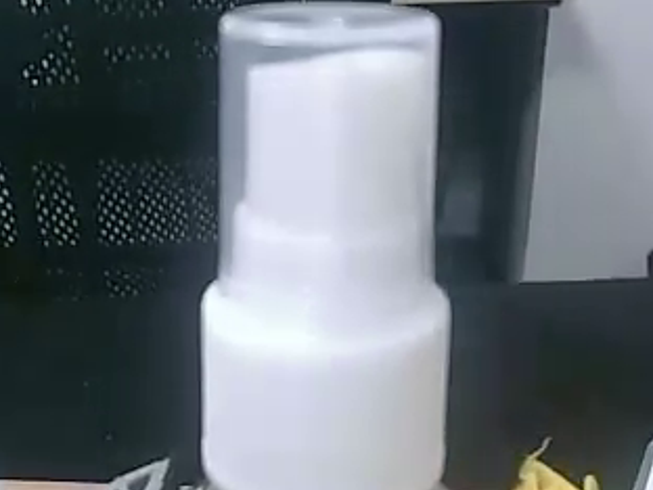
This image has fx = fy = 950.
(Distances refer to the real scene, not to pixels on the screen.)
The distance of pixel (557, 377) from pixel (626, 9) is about 1542 millimeters.
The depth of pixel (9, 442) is 325 millimeters.
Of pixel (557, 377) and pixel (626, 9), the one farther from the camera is pixel (626, 9).
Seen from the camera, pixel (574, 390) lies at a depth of 355 millimeters.
